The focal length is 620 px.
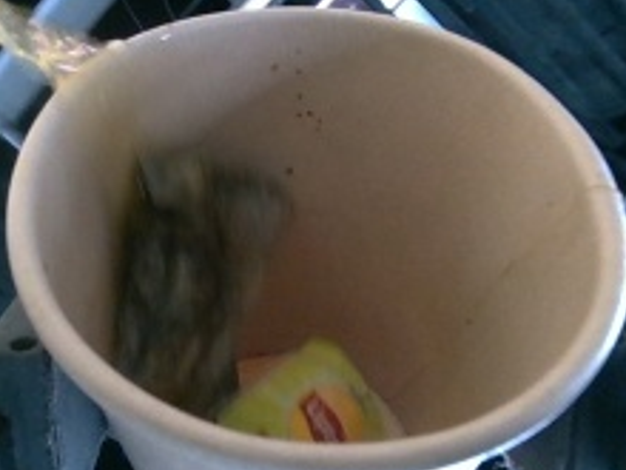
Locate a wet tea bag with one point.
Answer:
(186, 280)

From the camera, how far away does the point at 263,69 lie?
3.80 inches

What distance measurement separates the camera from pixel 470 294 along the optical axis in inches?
3.93

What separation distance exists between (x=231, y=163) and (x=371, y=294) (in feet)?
0.159

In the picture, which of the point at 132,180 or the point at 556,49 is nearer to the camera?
the point at 132,180

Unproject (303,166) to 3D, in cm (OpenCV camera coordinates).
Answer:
(-0.2, -1.3, 11.6)

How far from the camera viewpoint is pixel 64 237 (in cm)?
7.6

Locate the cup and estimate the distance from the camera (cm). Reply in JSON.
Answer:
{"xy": [442, 237], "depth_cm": 10.6}

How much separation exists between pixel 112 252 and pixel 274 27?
42mm

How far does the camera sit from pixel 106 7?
1.820 m

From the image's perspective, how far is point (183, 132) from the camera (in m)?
0.098

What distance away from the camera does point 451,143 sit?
0.097 metres

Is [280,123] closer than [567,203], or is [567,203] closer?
[567,203]

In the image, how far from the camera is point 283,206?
0.409 ft

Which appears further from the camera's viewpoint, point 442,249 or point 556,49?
point 556,49

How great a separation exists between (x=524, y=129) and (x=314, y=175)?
42mm

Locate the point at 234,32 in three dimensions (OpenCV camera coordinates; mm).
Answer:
(-12, -30, 92)

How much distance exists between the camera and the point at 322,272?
0.143m
